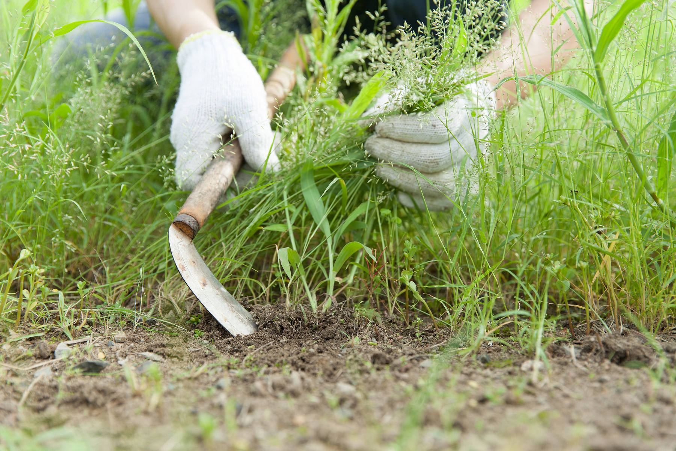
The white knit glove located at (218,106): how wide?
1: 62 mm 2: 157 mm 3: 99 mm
3
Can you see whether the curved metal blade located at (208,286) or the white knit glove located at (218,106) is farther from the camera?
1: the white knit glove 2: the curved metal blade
1
